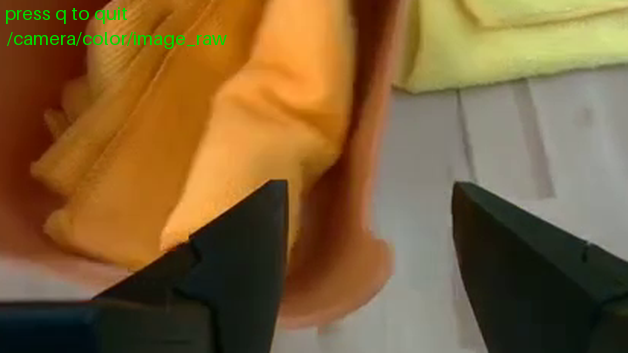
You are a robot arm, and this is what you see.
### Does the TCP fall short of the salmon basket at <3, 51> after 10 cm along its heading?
no

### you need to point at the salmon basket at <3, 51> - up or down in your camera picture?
up

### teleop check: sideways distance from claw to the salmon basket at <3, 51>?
left 12.3 cm

